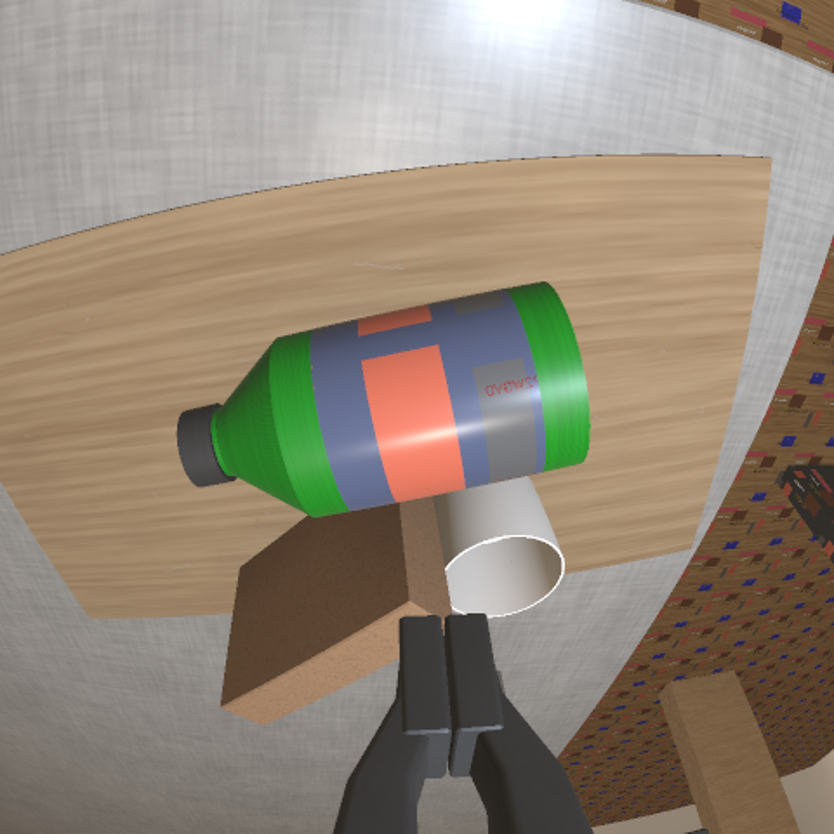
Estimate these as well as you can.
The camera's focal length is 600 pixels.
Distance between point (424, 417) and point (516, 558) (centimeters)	14 cm
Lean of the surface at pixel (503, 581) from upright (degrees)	2 degrees
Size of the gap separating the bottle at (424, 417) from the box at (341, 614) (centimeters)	1 cm
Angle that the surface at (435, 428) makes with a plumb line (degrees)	72 degrees
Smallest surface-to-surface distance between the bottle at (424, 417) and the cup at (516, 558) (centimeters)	3 cm
